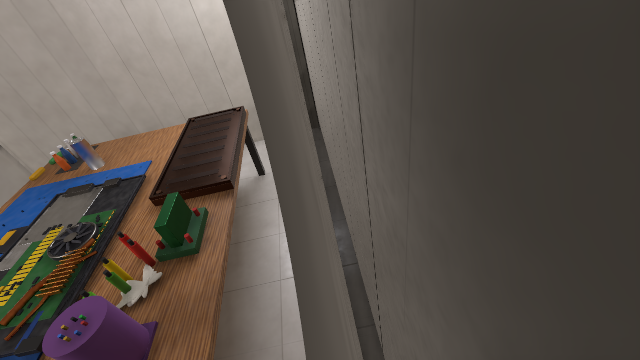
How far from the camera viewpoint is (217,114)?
2.561m

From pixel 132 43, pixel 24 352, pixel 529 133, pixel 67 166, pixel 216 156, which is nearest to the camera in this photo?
pixel 529 133

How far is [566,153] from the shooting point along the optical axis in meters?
0.135

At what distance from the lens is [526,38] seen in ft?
0.468

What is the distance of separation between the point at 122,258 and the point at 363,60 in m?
1.670

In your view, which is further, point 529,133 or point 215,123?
point 215,123

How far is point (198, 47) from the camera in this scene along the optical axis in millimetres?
2929

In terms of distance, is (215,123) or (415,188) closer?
(415,188)

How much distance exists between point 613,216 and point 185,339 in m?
1.361

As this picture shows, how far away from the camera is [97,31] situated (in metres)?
2.727

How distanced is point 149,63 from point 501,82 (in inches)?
140.98

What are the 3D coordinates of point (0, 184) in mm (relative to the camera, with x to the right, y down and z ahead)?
(-3645, 51, 3202)

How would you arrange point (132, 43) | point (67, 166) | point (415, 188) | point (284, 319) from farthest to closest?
point (132, 43) → point (67, 166) → point (284, 319) → point (415, 188)

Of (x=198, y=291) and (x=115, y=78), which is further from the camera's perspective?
(x=115, y=78)

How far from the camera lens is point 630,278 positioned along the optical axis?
11.8 centimetres

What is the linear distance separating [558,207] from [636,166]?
0.148 ft

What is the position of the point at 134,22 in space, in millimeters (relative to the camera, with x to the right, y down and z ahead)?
(-1798, -1527, 2721)

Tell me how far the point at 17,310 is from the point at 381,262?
1730 millimetres

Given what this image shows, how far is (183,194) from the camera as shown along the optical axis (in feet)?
5.876

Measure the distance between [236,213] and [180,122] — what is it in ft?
4.967

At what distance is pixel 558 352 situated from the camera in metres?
0.171

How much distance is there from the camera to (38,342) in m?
1.175

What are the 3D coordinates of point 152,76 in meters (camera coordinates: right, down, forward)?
(-1.817, -1.123, 3.046)
